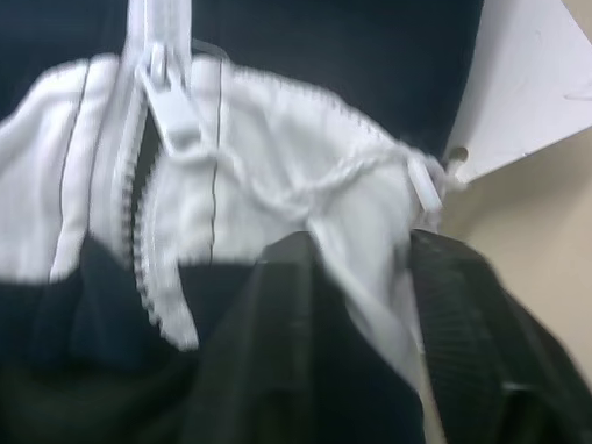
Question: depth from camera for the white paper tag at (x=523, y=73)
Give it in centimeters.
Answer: Depth: 11.8cm.

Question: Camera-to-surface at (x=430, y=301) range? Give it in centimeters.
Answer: I'd say 8.3cm.

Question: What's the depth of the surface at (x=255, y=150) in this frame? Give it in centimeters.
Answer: 10.4cm from the camera.

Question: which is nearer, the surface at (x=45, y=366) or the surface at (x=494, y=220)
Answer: It's the surface at (x=45, y=366).

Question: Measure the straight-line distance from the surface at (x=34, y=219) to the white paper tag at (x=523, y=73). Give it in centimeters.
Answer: They're about 12.5cm apart.

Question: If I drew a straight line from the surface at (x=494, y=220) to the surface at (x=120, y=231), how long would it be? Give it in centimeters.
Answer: I'd say 10.2cm.

